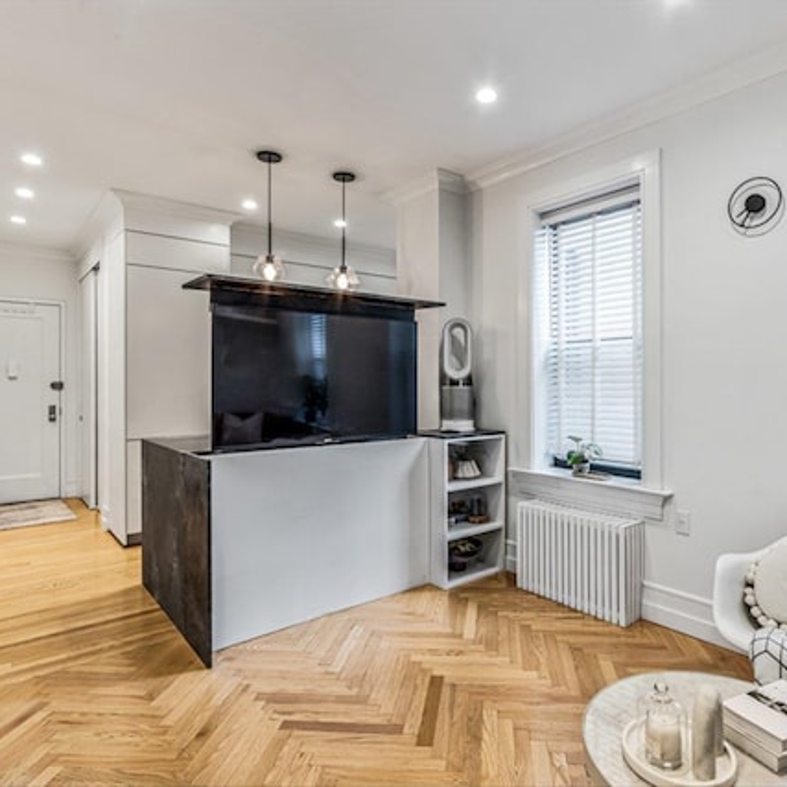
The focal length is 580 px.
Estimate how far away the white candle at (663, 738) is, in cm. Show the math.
Endpoints: (664, 713), (664, 770)
Physical size ≈ 12.7 cm
Size in the image = 770 - 713 = 57 px
Depth = focal length × physical size / size in the image = 580 × 12.7 / 57 = 129.2 cm
